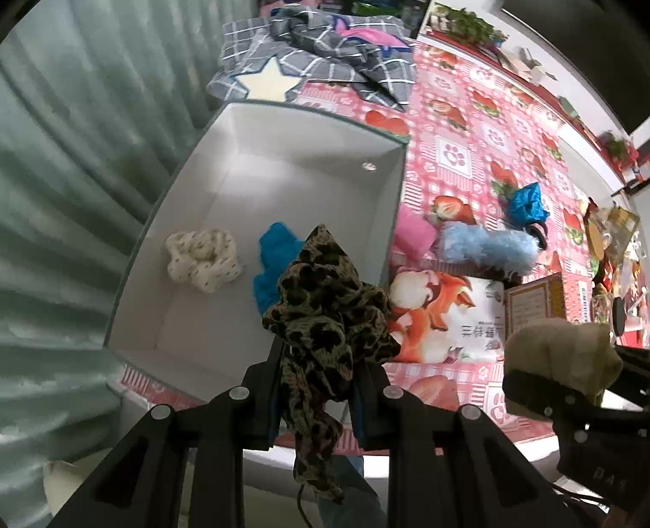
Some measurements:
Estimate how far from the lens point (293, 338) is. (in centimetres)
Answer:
8.4cm
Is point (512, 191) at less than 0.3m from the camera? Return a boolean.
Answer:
false
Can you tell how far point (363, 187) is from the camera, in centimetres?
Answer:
32.7cm
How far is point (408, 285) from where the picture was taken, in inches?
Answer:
9.2in
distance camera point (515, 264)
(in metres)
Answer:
0.244m
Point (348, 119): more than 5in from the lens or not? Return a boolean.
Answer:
true
